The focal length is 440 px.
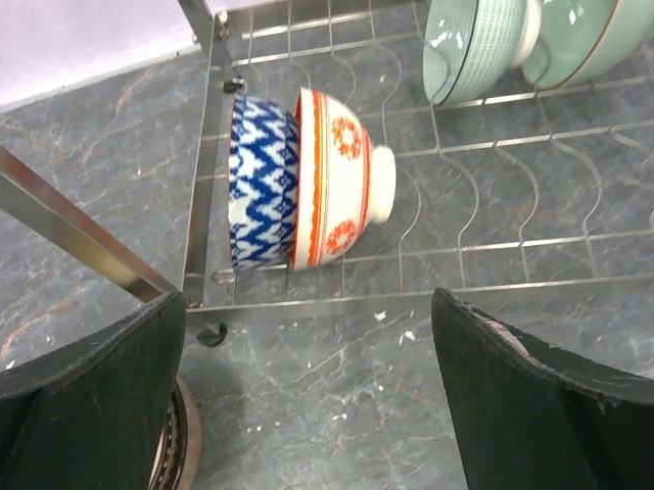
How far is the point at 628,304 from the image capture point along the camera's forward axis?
300mm

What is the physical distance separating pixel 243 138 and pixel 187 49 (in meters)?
0.333

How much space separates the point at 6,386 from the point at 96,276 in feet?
1.150

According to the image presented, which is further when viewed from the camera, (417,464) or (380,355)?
(380,355)

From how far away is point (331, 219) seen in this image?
0.789ft

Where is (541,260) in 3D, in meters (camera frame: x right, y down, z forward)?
(0.154, 0.012, 0.324)

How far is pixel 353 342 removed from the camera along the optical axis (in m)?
0.322

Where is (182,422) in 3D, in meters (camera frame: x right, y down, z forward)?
(-0.084, 0.103, 0.252)

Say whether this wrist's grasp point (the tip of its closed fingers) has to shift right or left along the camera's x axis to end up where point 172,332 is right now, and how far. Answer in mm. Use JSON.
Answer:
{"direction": "left", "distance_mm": 40}

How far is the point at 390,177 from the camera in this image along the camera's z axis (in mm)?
265

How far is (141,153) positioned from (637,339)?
44.5cm

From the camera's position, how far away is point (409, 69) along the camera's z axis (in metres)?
0.424

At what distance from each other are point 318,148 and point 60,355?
16.7 centimetres

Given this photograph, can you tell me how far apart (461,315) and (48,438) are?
0.097 metres

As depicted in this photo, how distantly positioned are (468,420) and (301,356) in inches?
8.60

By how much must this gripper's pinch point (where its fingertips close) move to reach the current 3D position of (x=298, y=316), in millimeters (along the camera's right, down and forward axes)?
(-15, 36, 188)

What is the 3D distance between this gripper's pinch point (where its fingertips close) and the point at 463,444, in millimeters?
63

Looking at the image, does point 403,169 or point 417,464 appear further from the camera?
point 403,169

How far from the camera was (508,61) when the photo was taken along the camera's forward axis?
30.0cm

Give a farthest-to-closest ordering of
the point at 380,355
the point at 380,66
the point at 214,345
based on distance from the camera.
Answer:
the point at 380,66 → the point at 214,345 → the point at 380,355

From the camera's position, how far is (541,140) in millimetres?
366

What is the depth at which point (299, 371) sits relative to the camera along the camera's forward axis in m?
0.319

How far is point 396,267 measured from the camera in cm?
34.1

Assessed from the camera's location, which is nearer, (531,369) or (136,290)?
(531,369)

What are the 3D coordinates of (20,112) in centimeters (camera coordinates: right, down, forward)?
(-36.1, -15.6, 50.4)

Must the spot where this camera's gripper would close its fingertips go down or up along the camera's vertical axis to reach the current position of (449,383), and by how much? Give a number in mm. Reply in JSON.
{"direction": "down", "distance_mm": 22}

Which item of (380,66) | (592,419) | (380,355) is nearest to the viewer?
(592,419)
